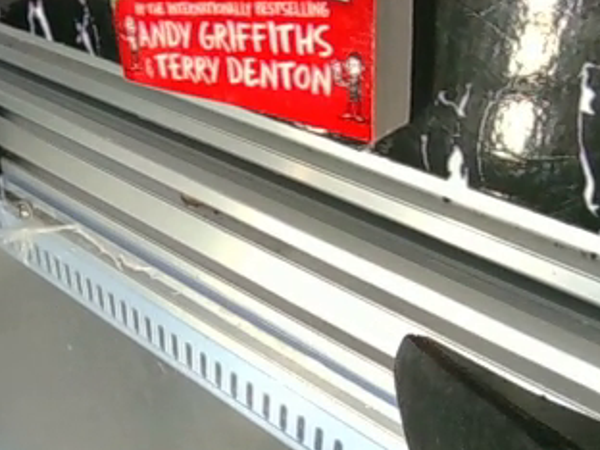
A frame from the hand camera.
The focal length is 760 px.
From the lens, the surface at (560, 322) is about 258 mm away.
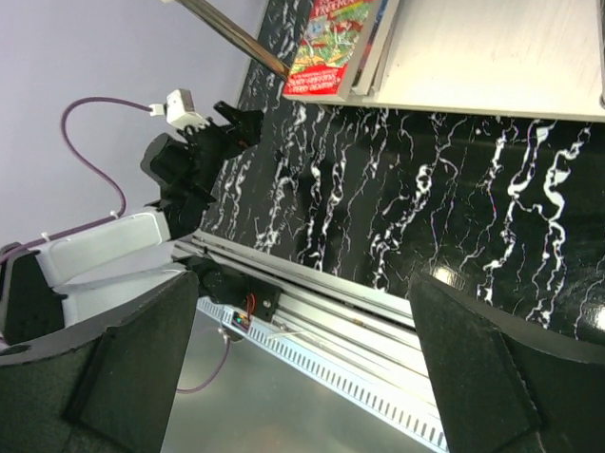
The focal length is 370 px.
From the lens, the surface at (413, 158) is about 577 mm away.
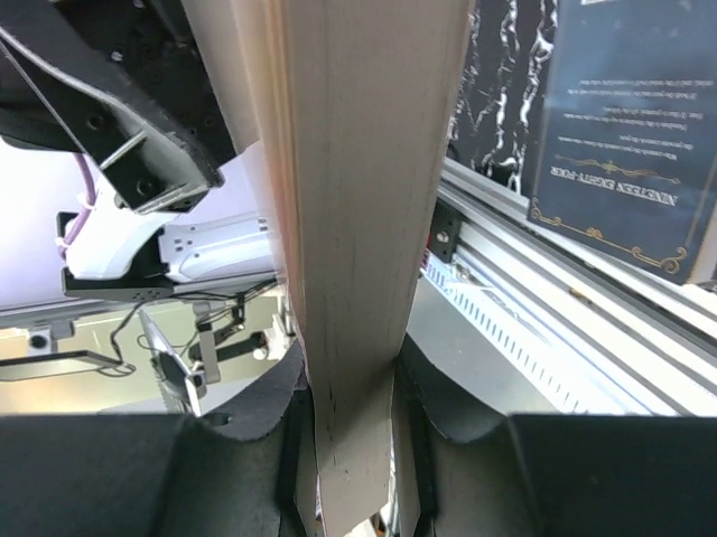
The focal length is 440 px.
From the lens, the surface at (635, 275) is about 329 mm away.
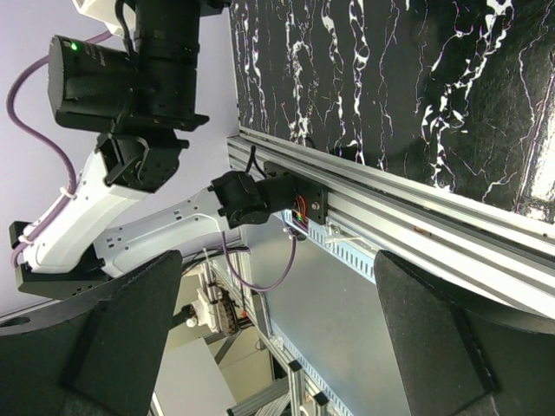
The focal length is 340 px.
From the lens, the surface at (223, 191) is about 541 mm away.
